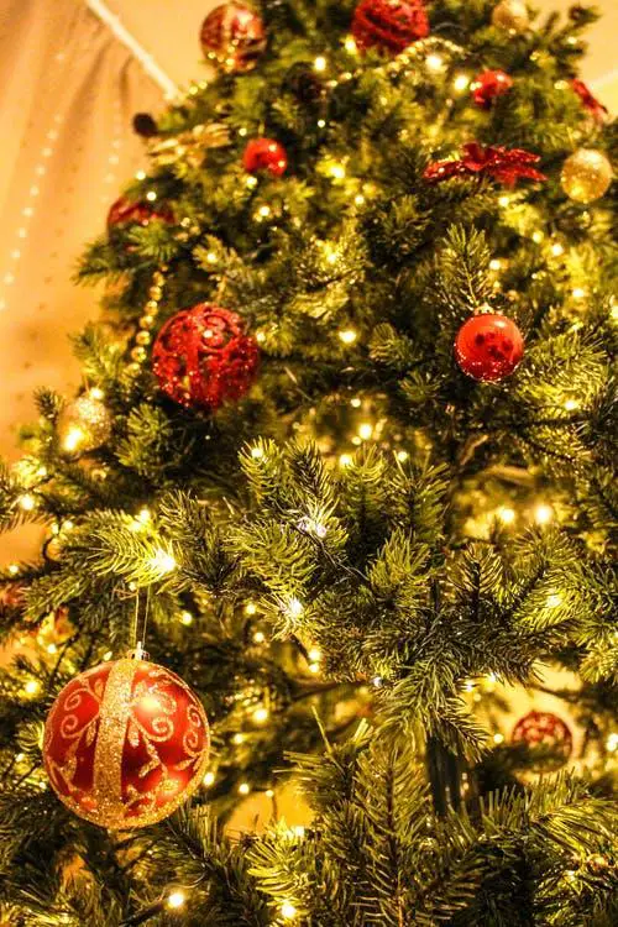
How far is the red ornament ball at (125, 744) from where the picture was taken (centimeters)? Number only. 54
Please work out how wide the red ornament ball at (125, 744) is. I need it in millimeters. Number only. 85
